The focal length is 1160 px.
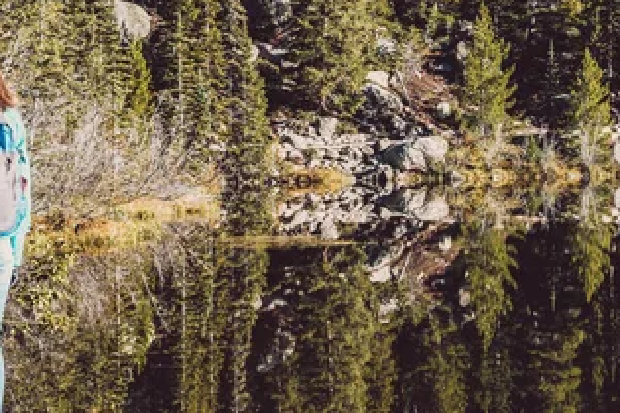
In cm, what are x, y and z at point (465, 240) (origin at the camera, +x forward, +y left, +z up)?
(3144, -413, -92)

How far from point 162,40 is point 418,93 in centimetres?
1605

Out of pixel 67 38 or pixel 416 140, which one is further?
pixel 416 140

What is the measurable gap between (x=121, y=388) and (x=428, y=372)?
400 centimetres

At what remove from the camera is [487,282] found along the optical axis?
23195mm

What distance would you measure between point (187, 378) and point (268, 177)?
1776 inches

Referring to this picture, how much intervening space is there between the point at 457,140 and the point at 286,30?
45.7ft

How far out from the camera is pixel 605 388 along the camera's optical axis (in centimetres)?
1409

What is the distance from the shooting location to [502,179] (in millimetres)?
61621

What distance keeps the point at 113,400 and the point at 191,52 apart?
162 ft

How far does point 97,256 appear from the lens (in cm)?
2602

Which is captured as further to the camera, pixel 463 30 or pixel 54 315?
pixel 463 30

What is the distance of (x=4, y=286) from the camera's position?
5.26 m

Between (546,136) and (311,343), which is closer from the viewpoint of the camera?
(311,343)

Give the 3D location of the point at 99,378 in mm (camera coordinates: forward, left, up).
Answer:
(13704, 2506, -2053)

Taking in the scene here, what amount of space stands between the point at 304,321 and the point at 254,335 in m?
1.35

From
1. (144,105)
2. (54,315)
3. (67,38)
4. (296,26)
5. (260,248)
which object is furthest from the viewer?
(296,26)

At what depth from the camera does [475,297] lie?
69.5 feet

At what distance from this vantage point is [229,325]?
58.3ft

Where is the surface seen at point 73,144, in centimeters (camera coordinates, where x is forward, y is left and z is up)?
(3066, 631, 166)

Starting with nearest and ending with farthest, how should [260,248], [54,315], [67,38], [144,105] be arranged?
[54,315] < [260,248] < [67,38] < [144,105]

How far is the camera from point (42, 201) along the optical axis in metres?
27.4

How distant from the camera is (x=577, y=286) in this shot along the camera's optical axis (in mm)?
22397
